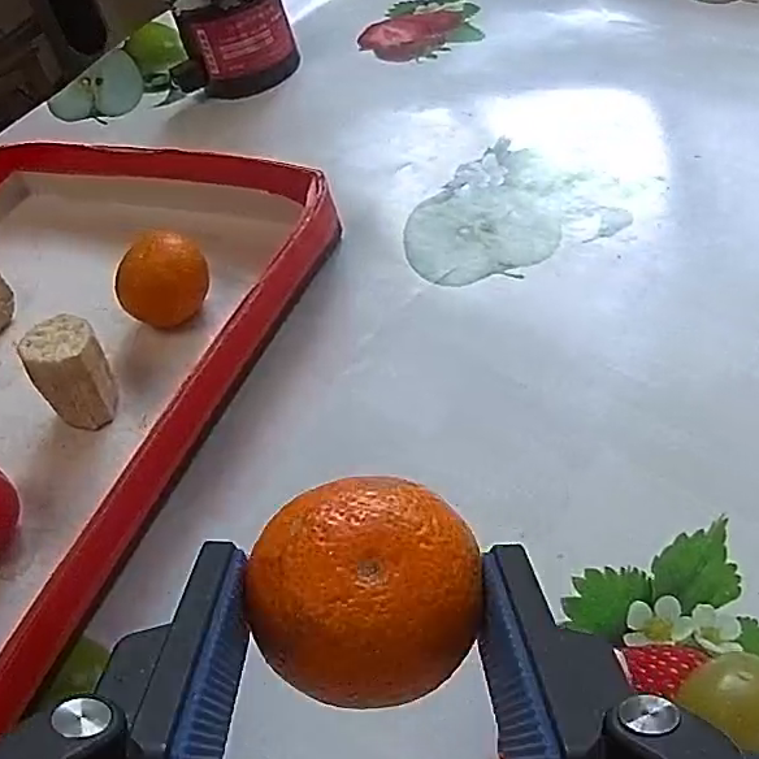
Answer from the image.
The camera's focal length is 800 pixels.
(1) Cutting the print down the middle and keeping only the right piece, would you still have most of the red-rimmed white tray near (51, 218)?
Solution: no
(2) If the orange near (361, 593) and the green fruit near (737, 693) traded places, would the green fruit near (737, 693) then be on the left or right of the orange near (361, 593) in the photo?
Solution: left
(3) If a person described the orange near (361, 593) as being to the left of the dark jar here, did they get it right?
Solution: no
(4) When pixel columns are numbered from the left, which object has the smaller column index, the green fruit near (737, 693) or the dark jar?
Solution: the dark jar
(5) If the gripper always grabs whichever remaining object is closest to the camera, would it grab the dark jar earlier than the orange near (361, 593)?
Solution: no
